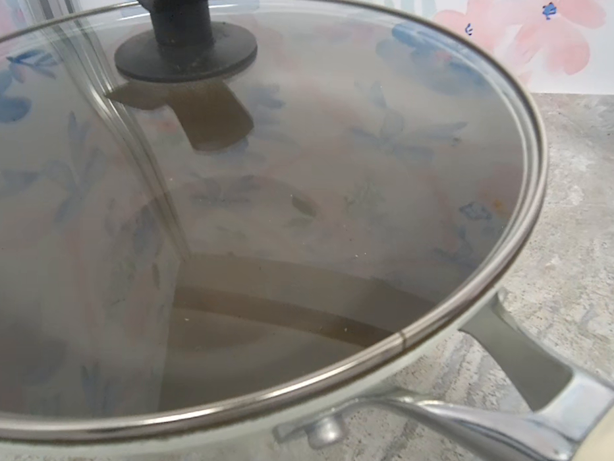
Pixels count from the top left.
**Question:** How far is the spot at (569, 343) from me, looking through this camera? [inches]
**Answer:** 8.6 inches

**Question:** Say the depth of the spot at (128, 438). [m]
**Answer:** 0.081 metres

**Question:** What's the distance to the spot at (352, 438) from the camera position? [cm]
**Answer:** 18.7 centimetres

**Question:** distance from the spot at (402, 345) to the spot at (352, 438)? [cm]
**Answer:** 10.8 centimetres

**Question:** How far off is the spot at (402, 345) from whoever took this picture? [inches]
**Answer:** 3.9 inches

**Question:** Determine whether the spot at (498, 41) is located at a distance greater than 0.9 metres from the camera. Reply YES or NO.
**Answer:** NO

